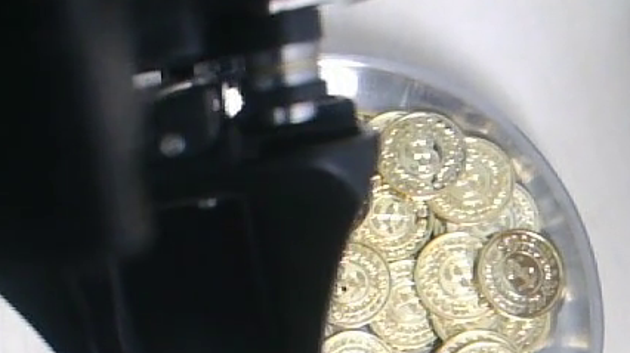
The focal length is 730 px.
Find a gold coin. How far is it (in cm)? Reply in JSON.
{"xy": [519, 273], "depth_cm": 27.5}
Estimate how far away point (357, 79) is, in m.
0.28
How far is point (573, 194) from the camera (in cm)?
28.2
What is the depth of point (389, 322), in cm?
28.1
